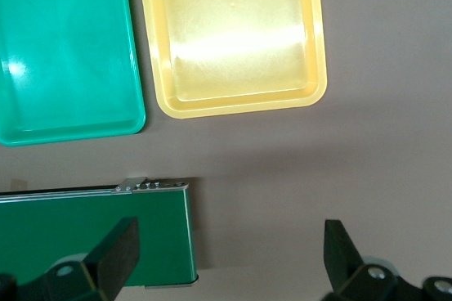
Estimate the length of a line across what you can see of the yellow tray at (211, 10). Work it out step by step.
Real span ≈ 26.2 cm
Opposite edges: (146, 17), (319, 1)
Span in pixels = √((319 − 146)² + (17 − 1)²) = 174 px
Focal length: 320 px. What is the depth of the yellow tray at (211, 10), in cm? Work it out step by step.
Distance = focal length × real span / span in pixels = 320 × 26.2 / 174 = 48.2 cm
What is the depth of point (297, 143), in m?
0.524
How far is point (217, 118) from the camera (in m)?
0.521
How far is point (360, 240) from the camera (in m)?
0.544
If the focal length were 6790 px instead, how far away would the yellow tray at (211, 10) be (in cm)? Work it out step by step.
Distance = focal length × real span / span in pixels = 6790 × 26.2 / 174 = 1022.4 cm
